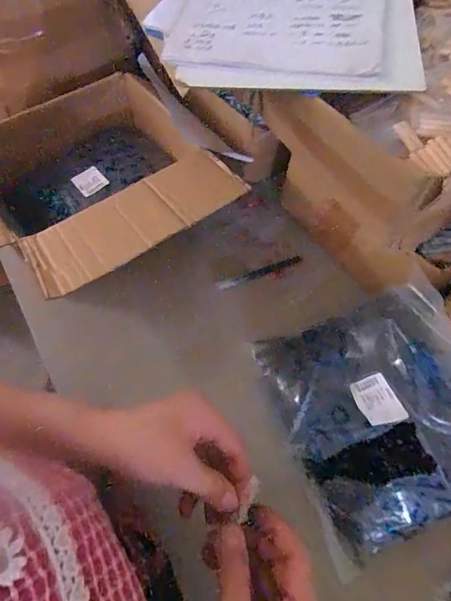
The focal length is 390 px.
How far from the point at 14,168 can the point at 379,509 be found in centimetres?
58.7

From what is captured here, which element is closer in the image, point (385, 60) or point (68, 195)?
point (385, 60)

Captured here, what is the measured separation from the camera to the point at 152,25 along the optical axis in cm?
38.5

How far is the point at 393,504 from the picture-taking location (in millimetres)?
422

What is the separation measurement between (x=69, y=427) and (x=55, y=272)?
0.496ft

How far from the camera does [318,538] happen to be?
0.453 meters

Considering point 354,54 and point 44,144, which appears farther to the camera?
point 44,144

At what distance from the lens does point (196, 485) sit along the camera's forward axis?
0.337 metres

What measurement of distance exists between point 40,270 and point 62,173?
0.738ft

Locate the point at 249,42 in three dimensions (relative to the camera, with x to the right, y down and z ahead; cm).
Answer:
(2.4, -26.0, 35.5)

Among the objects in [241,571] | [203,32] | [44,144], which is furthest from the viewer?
[44,144]

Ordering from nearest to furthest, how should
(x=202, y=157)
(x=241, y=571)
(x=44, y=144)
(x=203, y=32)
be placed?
(x=241, y=571) → (x=203, y=32) → (x=202, y=157) → (x=44, y=144)

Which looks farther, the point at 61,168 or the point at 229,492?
the point at 61,168

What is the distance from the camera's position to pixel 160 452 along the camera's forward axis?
33.8 cm

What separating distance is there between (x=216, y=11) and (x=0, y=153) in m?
0.353

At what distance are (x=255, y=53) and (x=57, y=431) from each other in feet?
1.243

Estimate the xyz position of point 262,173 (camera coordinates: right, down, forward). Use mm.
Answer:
(55, -197, 577)

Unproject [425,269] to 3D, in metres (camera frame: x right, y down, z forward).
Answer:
(0.215, -0.040, 0.442)

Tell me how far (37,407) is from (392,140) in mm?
380

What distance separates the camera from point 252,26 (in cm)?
36.2

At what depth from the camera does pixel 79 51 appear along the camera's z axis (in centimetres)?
58.1

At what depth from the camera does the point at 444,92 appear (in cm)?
32.6

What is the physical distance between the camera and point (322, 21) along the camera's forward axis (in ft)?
1.159
